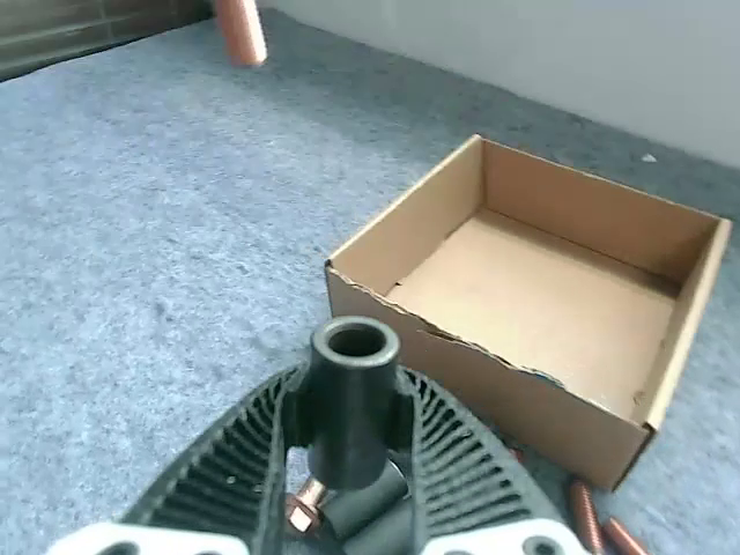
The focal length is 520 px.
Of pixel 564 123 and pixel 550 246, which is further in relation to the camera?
pixel 564 123

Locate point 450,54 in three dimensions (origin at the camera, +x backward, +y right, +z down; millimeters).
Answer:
(-525, 68, -224)

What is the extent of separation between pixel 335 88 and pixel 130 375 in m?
0.35

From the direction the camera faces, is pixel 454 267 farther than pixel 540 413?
Yes

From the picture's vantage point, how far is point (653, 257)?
321mm

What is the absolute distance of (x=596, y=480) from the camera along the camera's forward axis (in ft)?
0.71

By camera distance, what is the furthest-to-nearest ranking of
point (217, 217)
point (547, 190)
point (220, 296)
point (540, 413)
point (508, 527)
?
1. point (217, 217)
2. point (547, 190)
3. point (220, 296)
4. point (540, 413)
5. point (508, 527)

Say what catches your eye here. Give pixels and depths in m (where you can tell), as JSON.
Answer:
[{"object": "black sleeve", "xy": [348, 393], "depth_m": 0.107}, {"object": "held bolt", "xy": [241, 27]}, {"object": "box", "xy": [510, 393], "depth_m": 0.221}]

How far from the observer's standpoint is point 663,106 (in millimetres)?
416

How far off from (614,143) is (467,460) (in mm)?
405

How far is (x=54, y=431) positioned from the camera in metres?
0.24

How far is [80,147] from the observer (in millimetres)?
436

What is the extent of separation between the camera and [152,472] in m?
0.23

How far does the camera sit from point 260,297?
11.99 inches

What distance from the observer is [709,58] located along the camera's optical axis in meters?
0.38

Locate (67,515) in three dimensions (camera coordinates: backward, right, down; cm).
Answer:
(-21.3, -12.9, 9.7)

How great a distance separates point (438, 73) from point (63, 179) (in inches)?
14.01

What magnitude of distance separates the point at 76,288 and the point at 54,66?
388mm
